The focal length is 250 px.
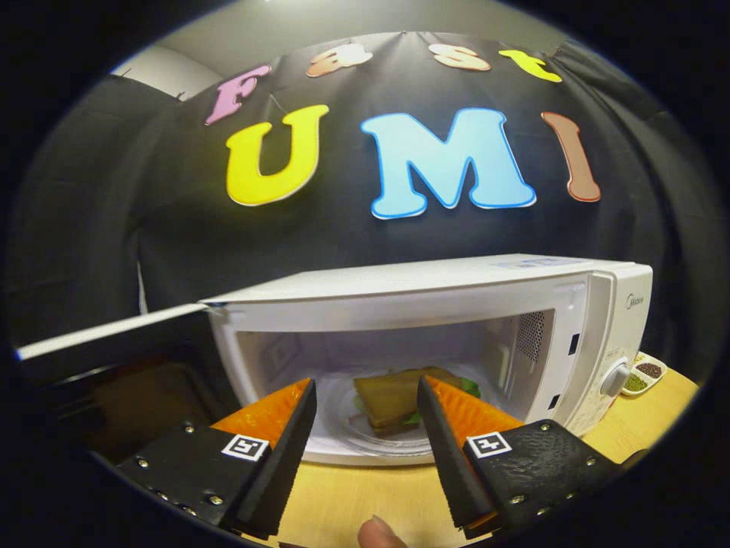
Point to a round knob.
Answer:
[614,378]

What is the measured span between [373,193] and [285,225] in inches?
8.31

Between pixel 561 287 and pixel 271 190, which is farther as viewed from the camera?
pixel 271 190

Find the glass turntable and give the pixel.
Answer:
[347, 434]

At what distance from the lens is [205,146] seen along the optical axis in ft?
1.86

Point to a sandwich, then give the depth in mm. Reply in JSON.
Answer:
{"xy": [400, 399], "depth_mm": 234}

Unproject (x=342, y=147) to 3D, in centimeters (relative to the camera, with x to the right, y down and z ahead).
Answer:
(-5.1, -32.7, 49.3)

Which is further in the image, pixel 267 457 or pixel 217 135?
pixel 217 135

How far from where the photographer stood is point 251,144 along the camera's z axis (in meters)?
0.53

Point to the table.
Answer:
[362, 495]

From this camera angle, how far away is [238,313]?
0.17 meters

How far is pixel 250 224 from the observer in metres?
0.55

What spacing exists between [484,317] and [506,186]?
425 millimetres

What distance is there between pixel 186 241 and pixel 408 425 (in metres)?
0.74

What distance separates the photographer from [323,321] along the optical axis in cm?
16.9

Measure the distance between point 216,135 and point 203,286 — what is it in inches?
21.33

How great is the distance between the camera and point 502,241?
0.45 m

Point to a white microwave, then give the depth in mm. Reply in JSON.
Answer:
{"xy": [560, 281], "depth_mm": 143}

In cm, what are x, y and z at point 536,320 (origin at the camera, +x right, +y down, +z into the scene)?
(15.3, 4.6, 18.1)

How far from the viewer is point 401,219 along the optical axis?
485 millimetres

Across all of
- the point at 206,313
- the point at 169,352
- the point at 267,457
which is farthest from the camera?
the point at 206,313

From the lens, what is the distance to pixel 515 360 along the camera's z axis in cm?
21.5
